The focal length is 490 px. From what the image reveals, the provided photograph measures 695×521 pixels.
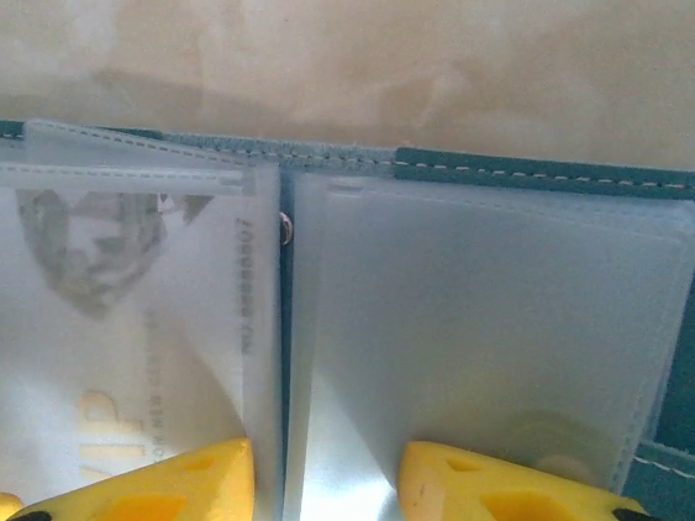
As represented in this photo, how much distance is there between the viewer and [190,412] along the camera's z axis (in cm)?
9.0

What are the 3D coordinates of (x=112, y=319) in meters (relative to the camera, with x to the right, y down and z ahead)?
(-0.044, 0.011, 0.089)

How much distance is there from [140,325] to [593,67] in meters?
0.09

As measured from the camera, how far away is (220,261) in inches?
3.23

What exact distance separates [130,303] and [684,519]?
97 mm

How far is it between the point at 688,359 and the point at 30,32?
133mm

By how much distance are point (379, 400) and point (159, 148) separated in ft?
0.18

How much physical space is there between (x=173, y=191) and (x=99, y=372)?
0.04m

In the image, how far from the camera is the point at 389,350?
77 mm

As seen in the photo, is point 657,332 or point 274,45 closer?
point 657,332

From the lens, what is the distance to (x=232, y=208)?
80 millimetres

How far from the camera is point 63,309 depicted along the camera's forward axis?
0.300 feet

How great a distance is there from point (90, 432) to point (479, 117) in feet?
0.32

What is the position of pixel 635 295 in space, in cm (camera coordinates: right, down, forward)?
(3.9, 0.5, 6.6)

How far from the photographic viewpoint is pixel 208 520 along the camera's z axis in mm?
62

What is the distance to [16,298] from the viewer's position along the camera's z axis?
0.09 meters

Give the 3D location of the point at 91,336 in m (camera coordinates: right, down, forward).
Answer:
(-0.049, 0.015, 0.091)

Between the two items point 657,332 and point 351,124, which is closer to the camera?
point 657,332

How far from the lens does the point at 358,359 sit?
79 mm

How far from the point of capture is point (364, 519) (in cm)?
8.6
